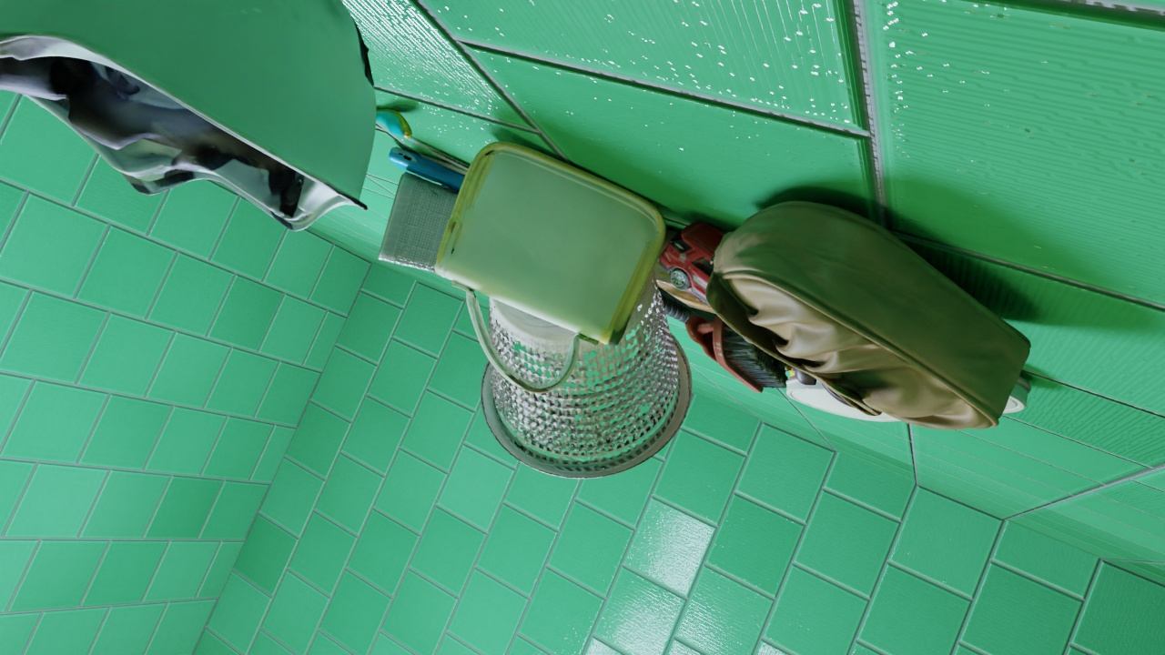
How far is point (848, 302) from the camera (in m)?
0.49
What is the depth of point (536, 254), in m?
0.65
